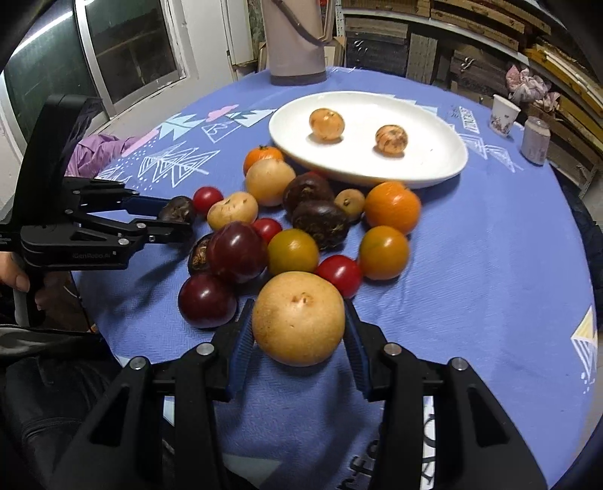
### Does the dark purple fruit at <323, 220> lie closer to the camera than the pale yellow round fruit at <298, 317>, or farther from it?
Farther.

### Does the width of the pale yellow round fruit at <298, 317> exceed 2.8 centimeters? Reply YES or NO.
YES.

### For moving the dark purple fruit at <323, 220> to the pale yellow round fruit at <298, 317>, state the direction in the image: up or down.
Down.

